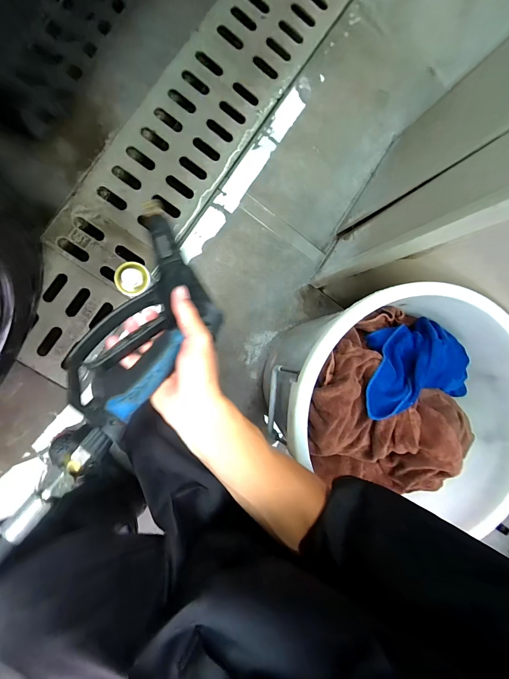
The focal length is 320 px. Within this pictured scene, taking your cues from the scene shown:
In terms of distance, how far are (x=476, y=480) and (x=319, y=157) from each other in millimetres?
809

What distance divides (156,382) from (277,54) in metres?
0.941

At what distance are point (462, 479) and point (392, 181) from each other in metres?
0.707

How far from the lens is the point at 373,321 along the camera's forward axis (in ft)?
1.826

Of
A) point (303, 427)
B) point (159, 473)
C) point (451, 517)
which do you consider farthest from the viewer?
point (451, 517)

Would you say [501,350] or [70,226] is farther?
[70,226]

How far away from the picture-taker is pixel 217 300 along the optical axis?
0.817 metres

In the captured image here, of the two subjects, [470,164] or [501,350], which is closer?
[470,164]

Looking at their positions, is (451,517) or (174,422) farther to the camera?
(451,517)

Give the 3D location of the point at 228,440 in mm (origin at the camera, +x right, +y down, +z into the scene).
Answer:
(-26, 101, 320)

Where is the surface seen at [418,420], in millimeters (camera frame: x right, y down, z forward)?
(266, 131, 516)

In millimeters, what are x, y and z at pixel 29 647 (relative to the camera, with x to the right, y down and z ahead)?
(-209, 286, 296)

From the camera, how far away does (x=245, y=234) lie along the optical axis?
0.821 metres

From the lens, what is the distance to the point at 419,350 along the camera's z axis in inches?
20.64

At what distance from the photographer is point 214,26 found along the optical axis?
803 millimetres

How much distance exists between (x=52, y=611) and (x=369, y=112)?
113.9 cm

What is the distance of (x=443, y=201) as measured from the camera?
1.451 ft

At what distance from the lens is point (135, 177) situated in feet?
2.544

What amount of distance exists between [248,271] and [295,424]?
0.495m

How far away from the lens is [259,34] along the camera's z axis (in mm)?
812

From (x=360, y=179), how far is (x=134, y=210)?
605 millimetres

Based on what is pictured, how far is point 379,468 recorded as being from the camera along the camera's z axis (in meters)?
0.557

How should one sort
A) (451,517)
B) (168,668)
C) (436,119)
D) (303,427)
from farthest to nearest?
1. (436,119)
2. (451,517)
3. (303,427)
4. (168,668)
